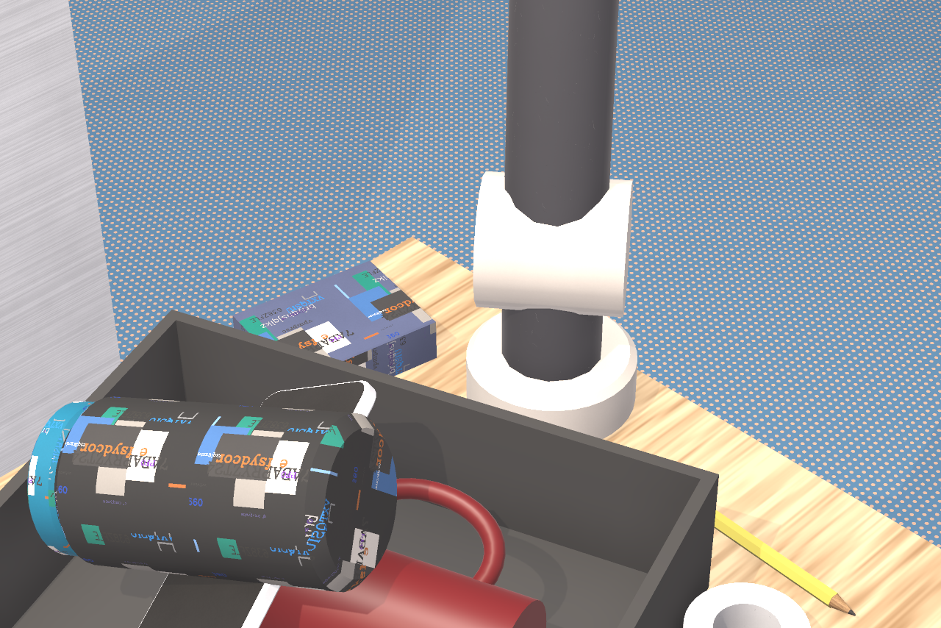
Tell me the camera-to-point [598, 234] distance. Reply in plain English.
About 102.1cm from the camera.
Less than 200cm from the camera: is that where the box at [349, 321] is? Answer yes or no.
yes
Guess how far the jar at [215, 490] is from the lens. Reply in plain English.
Depth: 87.2cm.
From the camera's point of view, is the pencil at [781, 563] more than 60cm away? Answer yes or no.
yes
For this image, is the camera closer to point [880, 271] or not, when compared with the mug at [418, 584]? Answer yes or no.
no
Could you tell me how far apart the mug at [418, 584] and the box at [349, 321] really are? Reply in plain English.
I'd say 25.1cm.
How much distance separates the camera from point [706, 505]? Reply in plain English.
About 95.5cm from the camera.
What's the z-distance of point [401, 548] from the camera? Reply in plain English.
102.8cm from the camera.
